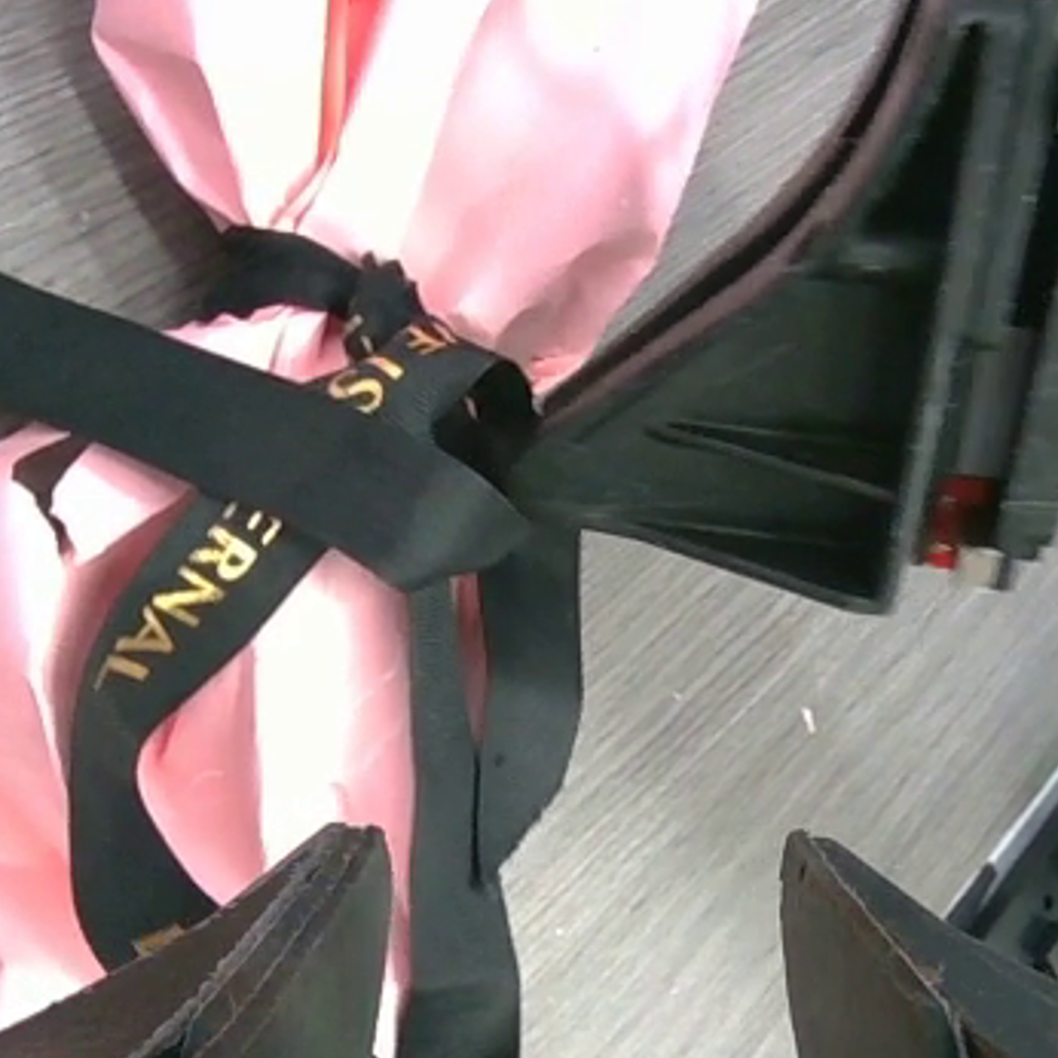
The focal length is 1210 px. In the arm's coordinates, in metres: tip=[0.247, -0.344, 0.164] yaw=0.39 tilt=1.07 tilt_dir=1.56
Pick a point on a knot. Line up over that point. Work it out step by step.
Knot: pixel (380, 298)
Where the gripper would land: (206, 822)
Gap right in the picture ~ 0.010 m
Gap up in the picture ~ 0.100 m
Picture right, in the arm's axes = (cos(yaw), sin(yaw)) = (cos(0.39), sin(0.39)) = (0.925, 0.380)
Picture up, in the arm's axes = (-sin(yaw), cos(yaw)) = (-0.380, 0.925)
Move = gap right * picture right + gap up * picture up = 0.010 * (0.925, 0.380) + 0.100 * (-0.380, 0.925) = (-0.029, 0.096) m
Target = tip + move = (0.247, -0.344) + (-0.029, 0.096) = (0.218, -0.248) m
Distance to move = sqrt((-0.029)**2 + 0.096**2) = 0.100 m
Already lined up (within 0.02 m)? 0.100 >= 0.02, so no
